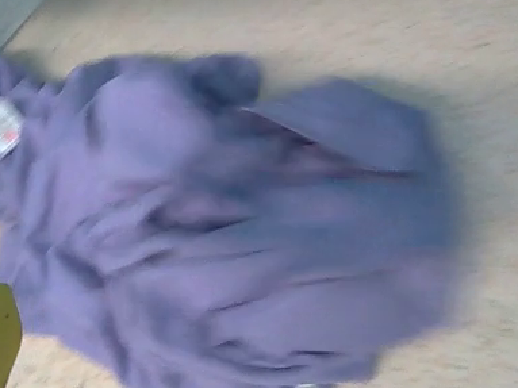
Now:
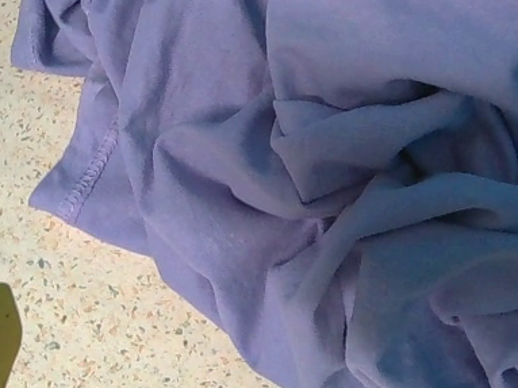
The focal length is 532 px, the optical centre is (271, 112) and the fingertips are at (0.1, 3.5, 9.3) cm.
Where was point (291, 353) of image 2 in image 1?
[147, 370]
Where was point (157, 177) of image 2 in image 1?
[49, 269]
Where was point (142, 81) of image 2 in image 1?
[35, 211]
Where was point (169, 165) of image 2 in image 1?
[61, 259]
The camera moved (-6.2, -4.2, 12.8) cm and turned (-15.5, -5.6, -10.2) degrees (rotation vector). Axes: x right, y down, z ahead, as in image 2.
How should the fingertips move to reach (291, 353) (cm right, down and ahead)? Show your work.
Match in image 1: (147, 370)
Lens distortion: small
With the camera's turn undone = (147, 370) rotated by (15.5, 5.6, 10.2) degrees = (181, 188)
Disparity in y = 188 - 353 = -165 px
Pixels from centre = 188 - 112 = 76 px
Depth = (focal length * move down - pixels from centre * move ahead) / disparity = (532 * (-4.2) - 76 * 12.8) / (-165) = (-2234.4 - 972.8) / (-165) = -3207.2 / (-165) = 19.4 cm
Right of the camera = (x - centre x) * depth / focal length = (291 - 271) * 19.4 / 532 = 0.7 cm
Down from the camera = (y - centre y) * depth / focal length = (353 - 112) * 19.4 / 532 = 8.8 cm
Offset = (right, down, depth) - fingertips = (0.7, 8.8, 19.4) - (0.1, 3.5, 9.3) = (0.6, 5.3, 10.1) cm
If I closed now, would that point be between the fingertips? no
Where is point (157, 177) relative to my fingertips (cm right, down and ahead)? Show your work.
Match in image 1: (49, 269)
Lens distortion: small
With the camera's turn undone = (49, 269) rotated by (15.5, 5.6, 10.2) degrees = (104, 84)
Disparity in y = 84 - 177 = -93 px
Pixels from centre = 84 - 112 = -28 px
Depth = (focal length * move down - pixels from centre * move ahead) / disparity = (532 * (-4.2) - (-28) * 12.8) / (-93) = (-2234.4 - (-358.4)) / (-93) = -1876 / (-93) = 20.2 cm
Right of the camera = (x - centre x) * depth / focal length = (157 - 271) * 20.2 / 532 = -4.3 cm
Down from the camera = (y - centre y) * depth / focal length = (177 - 112) * 20.2 / 532 = 2.5 cm
Offset = (right, down, depth) - fingertips = (-4.3, 2.5, 20.2) - (0.1, 3.5, 9.3) = (-4.4, -1.0, 10.9) cm
If I closed now, would that point be between the fingertips? no
